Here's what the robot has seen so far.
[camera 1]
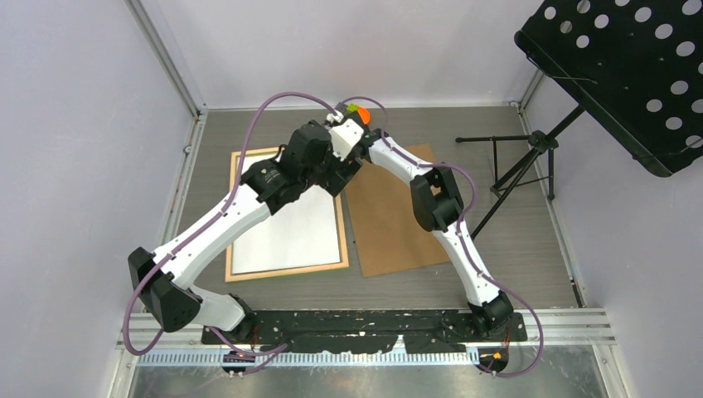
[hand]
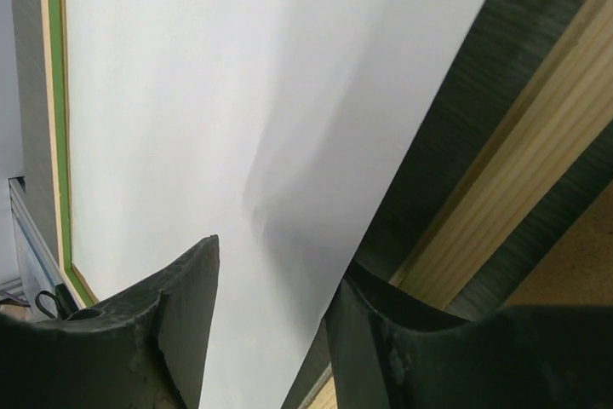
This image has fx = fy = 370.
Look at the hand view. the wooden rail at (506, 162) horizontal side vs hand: right
